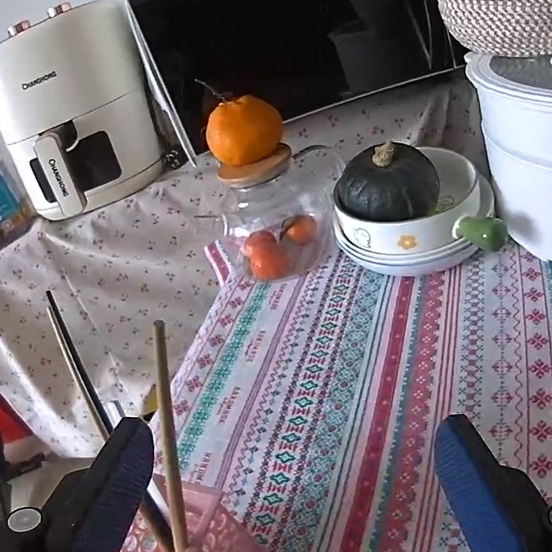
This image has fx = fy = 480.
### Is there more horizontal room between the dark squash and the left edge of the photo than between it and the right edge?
yes

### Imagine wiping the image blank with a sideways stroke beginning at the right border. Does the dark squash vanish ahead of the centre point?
yes

